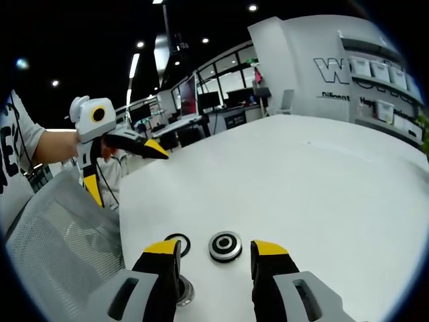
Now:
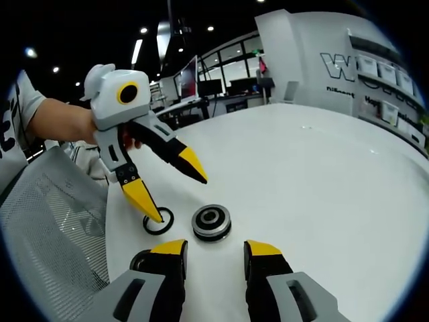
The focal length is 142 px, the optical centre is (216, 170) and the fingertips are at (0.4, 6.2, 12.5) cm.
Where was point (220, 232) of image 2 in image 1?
[233, 255]
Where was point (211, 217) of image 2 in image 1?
[225, 243]
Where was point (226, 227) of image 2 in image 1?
[239, 251]
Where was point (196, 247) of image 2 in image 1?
[212, 267]
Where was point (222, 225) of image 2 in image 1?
[235, 249]
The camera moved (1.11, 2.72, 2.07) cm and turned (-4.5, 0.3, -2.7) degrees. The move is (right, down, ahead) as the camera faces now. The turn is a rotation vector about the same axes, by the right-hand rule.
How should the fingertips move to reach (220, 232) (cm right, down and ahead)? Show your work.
Match in image 1: (233, 255)
Lens distortion: too large to triangulate
Estimated depth ≈ 12.9 cm
Right of the camera ≈ 0.4 cm
Down from the camera ≈ 6.0 cm
From the fingertips = (right, down, depth) - fingertips = (0.4, 6.0, 12.9) - (0.4, 6.2, 12.5) = (0.0, -0.2, 0.4) cm
Would closing now pinch that exact spot? yes
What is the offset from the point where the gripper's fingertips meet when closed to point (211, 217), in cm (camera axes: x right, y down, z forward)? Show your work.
Match in image 1: (225, 243)
Lens distortion: too large to triangulate
Estimated depth ≈ 14.3 cm
Right of the camera ≈ -0.5 cm
Down from the camera ≈ 4.9 cm
From the fingertips = (right, down, depth) - fingertips = (-0.5, 4.9, 14.3) - (0.4, 6.2, 12.5) = (-0.9, -1.3, 1.8) cm
Would closing now pinch that exact spot? no
